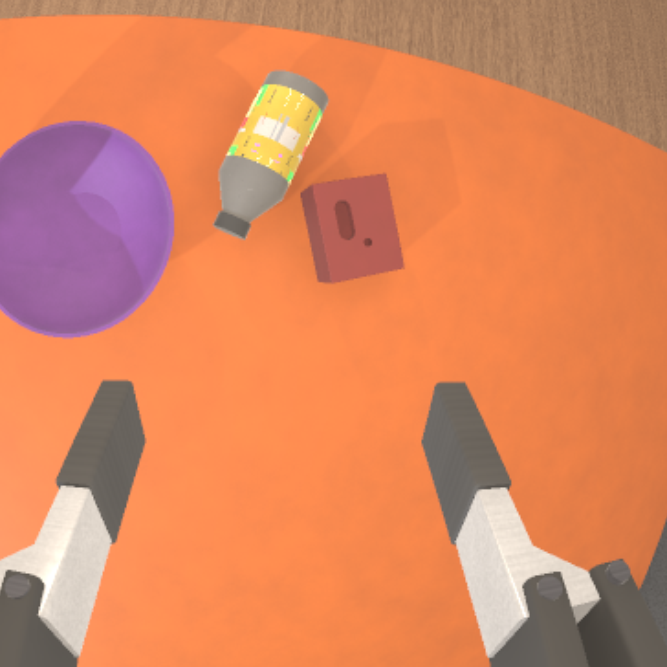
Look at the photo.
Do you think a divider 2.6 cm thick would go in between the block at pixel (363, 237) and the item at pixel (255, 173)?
No
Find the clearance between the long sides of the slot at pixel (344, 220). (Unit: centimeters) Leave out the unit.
1.4
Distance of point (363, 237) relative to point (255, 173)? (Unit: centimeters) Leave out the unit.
10.5
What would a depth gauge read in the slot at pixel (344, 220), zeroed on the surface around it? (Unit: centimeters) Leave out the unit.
1.0
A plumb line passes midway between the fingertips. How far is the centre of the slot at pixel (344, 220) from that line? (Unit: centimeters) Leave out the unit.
12.4
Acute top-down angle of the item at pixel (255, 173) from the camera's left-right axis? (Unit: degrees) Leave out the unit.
65
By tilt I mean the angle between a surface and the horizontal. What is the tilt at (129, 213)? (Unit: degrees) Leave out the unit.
30
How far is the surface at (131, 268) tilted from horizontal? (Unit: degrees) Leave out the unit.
35
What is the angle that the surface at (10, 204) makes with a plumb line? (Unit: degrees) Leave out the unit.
46
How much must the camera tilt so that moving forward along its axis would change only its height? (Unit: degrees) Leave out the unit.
17
